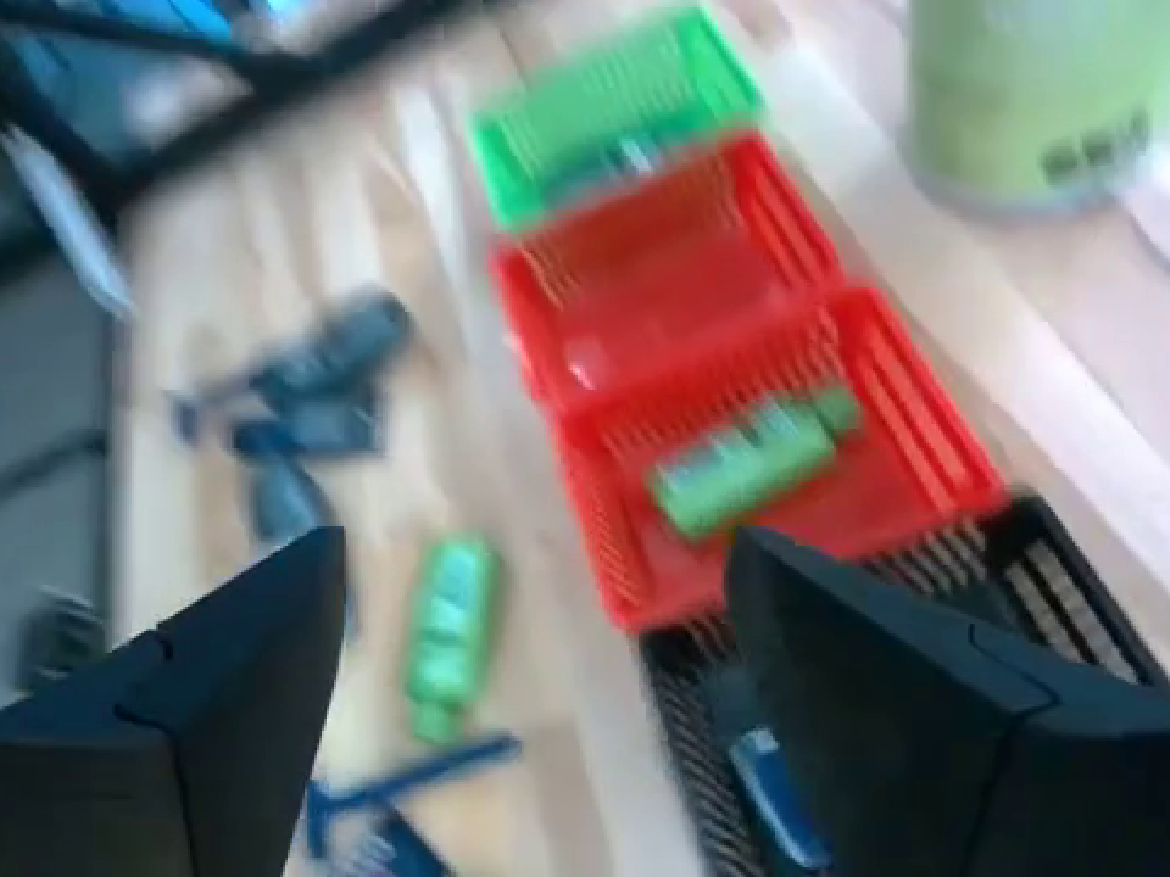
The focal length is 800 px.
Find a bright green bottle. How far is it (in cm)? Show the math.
Location: (459, 588)
Edge pixels: (437, 744), (466, 537)
Size in the image = sqrt((466 - 437)^2 + (744 - 537)^2) = 209 px
Real size: about 9.9 cm
Depth = focal length * real size / size in the image = 800 * 9.9 / 209 = 37.9 cm
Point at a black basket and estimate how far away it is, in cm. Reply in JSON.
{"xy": [1005, 568], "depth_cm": 30.3}
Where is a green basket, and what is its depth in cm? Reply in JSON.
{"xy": [654, 88], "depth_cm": 49.3}
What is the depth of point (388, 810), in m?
0.378
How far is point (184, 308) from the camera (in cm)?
63.4
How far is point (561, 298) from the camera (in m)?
0.468
